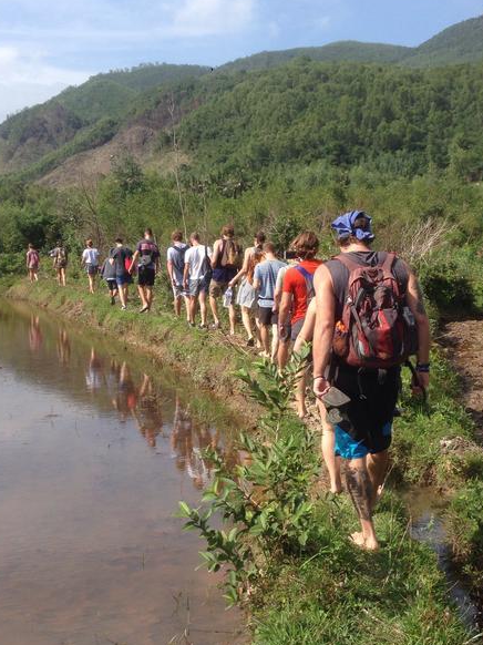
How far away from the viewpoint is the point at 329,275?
412 cm

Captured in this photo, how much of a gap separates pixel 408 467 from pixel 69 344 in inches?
400

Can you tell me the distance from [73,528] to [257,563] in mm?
1816

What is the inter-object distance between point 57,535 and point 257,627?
222 centimetres

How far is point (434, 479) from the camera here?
20.2 ft

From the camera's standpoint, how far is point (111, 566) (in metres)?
4.91

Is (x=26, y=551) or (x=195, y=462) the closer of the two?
(x=26, y=551)

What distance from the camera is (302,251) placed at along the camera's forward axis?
6902mm

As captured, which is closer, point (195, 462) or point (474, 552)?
point (474, 552)

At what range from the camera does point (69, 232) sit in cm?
3540

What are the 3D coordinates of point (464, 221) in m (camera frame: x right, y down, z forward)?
(10.89, -4.94, 35.23)

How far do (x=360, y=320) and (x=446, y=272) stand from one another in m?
14.8

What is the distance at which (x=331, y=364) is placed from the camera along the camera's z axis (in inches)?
163

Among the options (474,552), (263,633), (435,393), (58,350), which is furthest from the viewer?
(58,350)

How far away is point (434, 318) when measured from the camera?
50.3ft

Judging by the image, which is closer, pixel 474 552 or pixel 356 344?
pixel 356 344

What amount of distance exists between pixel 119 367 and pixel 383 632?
30.7 ft

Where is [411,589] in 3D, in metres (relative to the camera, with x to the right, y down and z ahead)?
(0.94, 1.48, 3.93)

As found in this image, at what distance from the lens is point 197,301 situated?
15.0 m

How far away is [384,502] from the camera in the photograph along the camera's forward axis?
526 cm

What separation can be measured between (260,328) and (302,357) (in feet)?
16.9

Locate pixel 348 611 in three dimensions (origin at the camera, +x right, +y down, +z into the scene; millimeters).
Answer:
(562, 1518, 3714)

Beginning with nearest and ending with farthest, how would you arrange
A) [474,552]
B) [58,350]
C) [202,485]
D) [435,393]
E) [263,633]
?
1. [263,633]
2. [474,552]
3. [202,485]
4. [435,393]
5. [58,350]
